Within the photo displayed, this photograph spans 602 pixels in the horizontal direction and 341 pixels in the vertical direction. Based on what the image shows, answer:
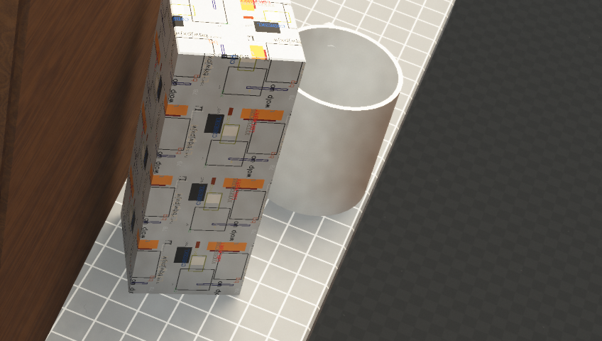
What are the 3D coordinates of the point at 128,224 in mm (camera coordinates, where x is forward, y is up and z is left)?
(901, -34, 109)

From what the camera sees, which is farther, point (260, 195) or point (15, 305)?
point (260, 195)

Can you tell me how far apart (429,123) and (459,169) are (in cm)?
10.7

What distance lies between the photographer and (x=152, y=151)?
82.2 centimetres

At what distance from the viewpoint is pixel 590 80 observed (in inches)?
97.45

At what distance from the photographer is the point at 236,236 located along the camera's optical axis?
867 millimetres

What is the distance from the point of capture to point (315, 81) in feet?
3.278

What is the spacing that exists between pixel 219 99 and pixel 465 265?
4.380 feet

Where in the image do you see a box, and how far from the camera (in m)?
(208,142), 0.807 m

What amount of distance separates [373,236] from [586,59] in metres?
0.658

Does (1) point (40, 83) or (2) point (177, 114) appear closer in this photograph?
(1) point (40, 83)

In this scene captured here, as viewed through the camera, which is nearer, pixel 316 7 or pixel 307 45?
pixel 307 45

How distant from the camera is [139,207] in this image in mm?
861

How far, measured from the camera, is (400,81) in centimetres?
94.2

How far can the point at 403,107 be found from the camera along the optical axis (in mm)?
1079

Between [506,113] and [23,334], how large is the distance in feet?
5.477

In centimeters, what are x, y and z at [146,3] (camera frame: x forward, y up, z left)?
(81.5, 9.5, 8.8)

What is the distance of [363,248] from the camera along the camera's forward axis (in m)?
2.058
